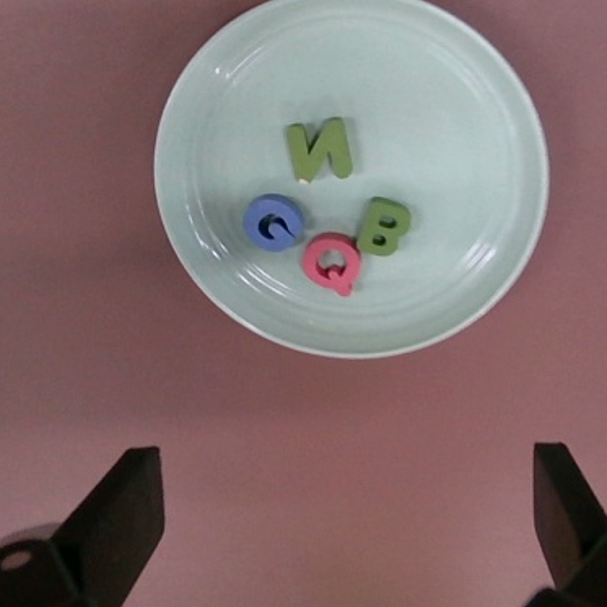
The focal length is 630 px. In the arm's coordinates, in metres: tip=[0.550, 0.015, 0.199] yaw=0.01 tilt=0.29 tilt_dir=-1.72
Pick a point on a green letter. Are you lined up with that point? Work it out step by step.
Green letter: at (329, 145)
Going straight down, the gripper lands at: (381, 201)
Gap right in the image ≈ -0.027 m
Gap up in the image ≈ 0.030 m
Image right, in the arm's axes = (cos(yaw), sin(yaw)) = (cos(0.01), sin(0.01)) = (1.000, 0.010)
Image up, in the arm's axes = (-sin(yaw), cos(yaw)) = (-0.010, 1.000)
Move = gap right * image right + gap up * image up = -0.027 * (1.000, 0.010) + 0.030 * (-0.010, 1.000) = (-0.027, 0.030) m
Target = tip + move = (0.550, 0.015) + (-0.027, 0.030) = (0.523, 0.045) m
Length of the move = sqrt((-0.027)^2 + 0.030^2) = 0.040 m
Lined up (within 0.02 m)? 0.040 >= 0.02, so no
